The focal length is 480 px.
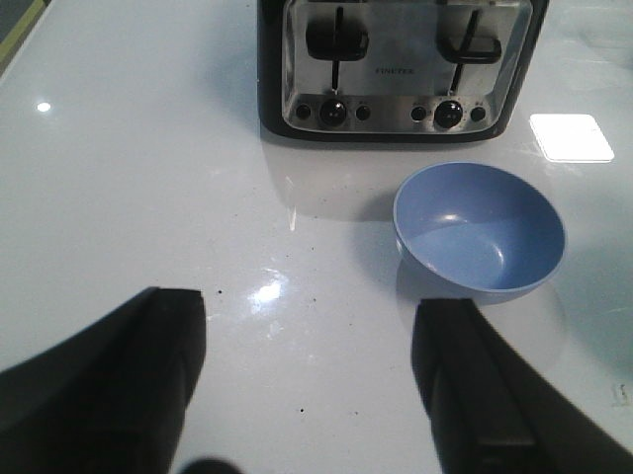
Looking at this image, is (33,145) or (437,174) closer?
(437,174)

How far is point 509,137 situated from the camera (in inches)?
21.13

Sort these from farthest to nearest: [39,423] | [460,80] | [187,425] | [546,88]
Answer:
[546,88], [460,80], [187,425], [39,423]

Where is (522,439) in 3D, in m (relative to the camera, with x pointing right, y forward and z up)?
(0.030, 0.070, -0.032)

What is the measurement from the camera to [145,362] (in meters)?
0.086

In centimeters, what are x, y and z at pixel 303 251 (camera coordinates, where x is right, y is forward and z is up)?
(-1.3, 42.9, -3.2)

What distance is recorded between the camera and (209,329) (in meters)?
0.378

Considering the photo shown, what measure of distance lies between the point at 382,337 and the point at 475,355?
29.8 centimetres

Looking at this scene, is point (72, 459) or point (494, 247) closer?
point (72, 459)

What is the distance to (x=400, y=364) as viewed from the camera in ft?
1.193

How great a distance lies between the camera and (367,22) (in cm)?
41.5

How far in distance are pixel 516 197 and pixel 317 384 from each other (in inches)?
9.09

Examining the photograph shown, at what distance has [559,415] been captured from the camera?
7.5 cm

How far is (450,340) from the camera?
3.71 inches

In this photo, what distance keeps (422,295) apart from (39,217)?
0.349 m

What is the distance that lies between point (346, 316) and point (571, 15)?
0.609 m

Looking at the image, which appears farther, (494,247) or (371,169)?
(371,169)

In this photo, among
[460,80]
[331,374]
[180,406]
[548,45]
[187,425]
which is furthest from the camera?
[548,45]

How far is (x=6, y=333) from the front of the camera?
0.371 meters

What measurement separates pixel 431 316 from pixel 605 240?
42.0 cm

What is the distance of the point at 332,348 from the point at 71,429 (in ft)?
1.025

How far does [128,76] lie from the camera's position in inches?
23.20

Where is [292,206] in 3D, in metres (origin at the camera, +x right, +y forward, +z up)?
(-0.024, 0.462, 0.008)
